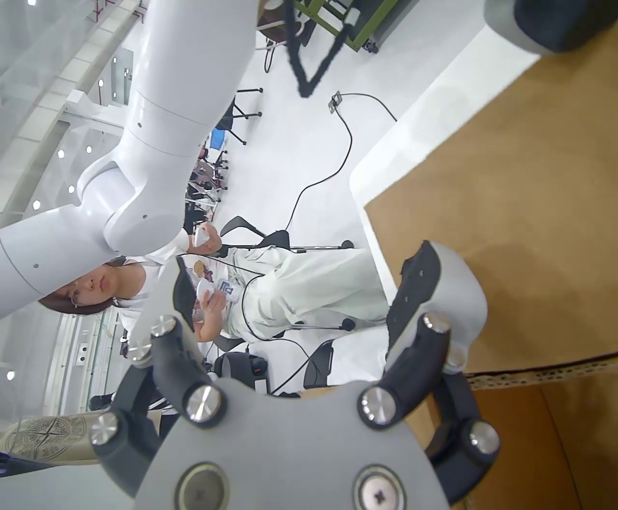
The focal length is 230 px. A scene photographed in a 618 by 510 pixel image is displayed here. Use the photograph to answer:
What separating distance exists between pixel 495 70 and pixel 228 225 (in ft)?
3.395

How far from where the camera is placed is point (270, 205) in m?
2.272

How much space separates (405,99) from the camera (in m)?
1.120

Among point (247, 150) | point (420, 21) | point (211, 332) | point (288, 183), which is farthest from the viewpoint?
point (247, 150)

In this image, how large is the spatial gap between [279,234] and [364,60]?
4.365 feet

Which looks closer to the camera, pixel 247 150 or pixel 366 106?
pixel 366 106

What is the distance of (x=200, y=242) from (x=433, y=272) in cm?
99.2

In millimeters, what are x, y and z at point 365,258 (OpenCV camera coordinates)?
(210, 34, 719)

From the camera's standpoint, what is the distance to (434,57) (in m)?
0.998

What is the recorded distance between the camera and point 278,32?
2106 millimetres

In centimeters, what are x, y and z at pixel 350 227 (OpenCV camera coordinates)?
(30.2, -11.4, 134.0)

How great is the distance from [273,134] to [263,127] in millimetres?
386

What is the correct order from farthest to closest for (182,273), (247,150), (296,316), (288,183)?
1. (247,150)
2. (288,183)
3. (296,316)
4. (182,273)

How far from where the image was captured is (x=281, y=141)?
7.604ft

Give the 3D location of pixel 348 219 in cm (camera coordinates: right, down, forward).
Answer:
(29.7, -16.1, 135.8)

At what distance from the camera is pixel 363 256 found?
72.4 cm

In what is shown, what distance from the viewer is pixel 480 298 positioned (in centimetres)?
7.5

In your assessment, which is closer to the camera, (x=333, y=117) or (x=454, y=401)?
(x=454, y=401)

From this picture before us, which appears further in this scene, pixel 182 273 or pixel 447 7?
pixel 447 7

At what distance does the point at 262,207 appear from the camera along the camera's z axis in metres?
2.410

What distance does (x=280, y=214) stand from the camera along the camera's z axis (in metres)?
2.074

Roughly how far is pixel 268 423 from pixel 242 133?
3872 mm
